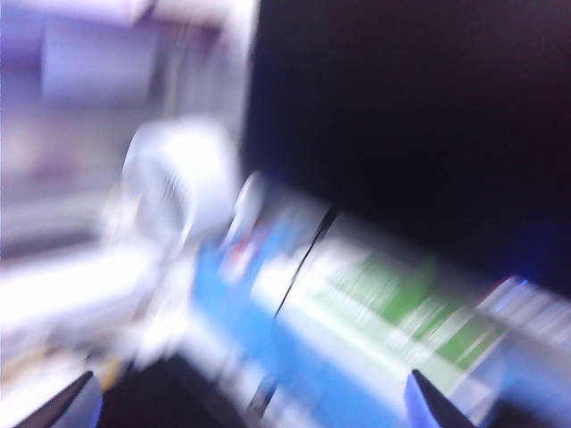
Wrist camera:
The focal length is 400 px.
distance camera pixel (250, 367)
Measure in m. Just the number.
0.535
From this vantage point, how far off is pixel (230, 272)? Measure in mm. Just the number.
557
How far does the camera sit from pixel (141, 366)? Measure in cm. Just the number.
50.3
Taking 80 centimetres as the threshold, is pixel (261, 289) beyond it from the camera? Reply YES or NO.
NO
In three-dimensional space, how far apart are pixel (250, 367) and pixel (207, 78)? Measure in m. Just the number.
0.558
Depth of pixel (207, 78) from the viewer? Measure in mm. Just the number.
811
